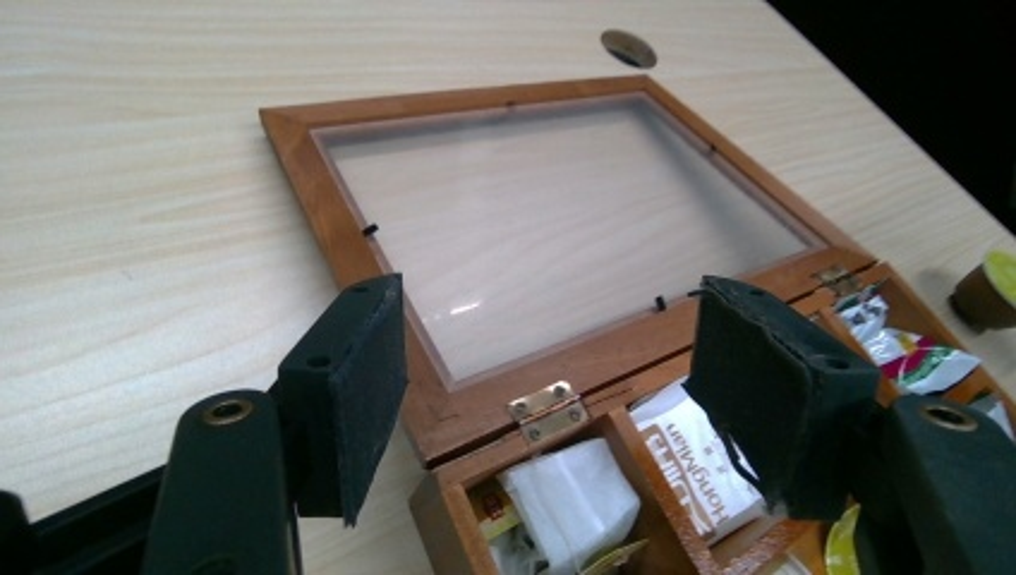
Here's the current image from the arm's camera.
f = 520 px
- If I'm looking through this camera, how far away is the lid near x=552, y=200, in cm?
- 29.6 cm
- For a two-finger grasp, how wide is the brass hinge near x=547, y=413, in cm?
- 1.5 cm
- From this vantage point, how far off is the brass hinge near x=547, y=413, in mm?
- 169 mm
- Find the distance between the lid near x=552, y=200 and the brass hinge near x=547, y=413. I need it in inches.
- 6.1 in
